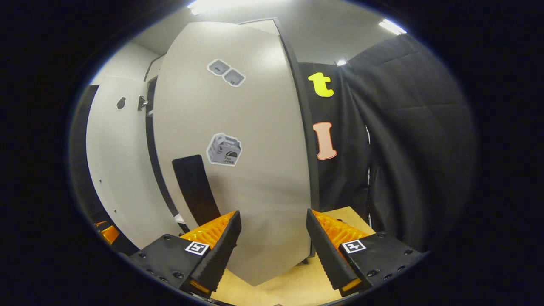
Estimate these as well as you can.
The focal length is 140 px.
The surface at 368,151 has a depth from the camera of 85.2 centimetres.
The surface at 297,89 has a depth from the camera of 23.5 centimetres.
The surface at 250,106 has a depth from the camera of 23.5 centimetres.
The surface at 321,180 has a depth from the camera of 95.8 centimetres.
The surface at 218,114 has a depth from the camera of 23.1 centimetres.
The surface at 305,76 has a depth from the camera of 94.2 centimetres.
